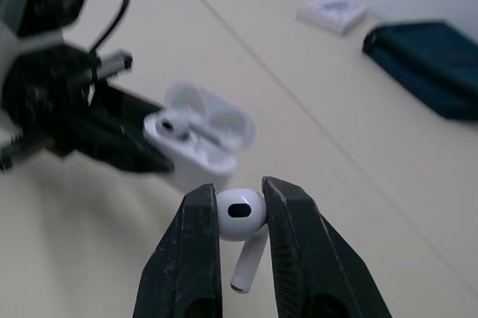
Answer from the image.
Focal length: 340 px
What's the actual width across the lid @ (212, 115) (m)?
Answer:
0.020 m
